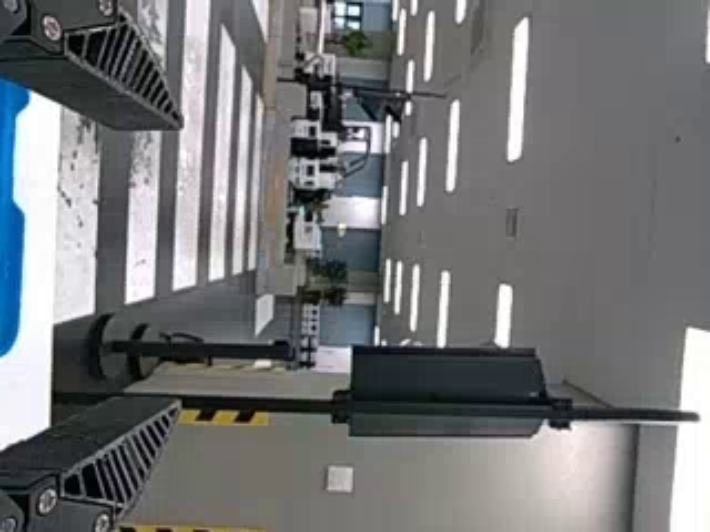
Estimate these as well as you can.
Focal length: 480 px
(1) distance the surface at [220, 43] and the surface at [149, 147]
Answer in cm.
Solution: Roughly 180.8 cm.
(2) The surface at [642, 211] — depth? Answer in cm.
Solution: About 255.7 cm from the camera.
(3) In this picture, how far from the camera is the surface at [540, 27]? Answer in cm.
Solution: The camera is 409.4 cm from the surface at [540, 27].
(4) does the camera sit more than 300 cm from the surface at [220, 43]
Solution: yes
